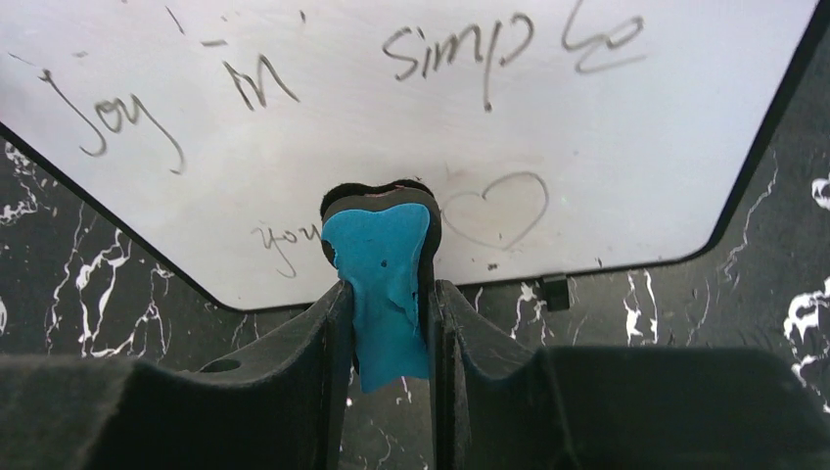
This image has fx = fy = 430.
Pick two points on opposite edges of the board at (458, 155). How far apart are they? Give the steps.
True span ~ 29.4 cm
Endpoints: (39, 155), (746, 155)
Span in the image = 746 - 39 = 707 px
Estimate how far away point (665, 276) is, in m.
0.257
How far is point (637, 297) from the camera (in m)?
0.259
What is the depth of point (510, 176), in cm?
18.5
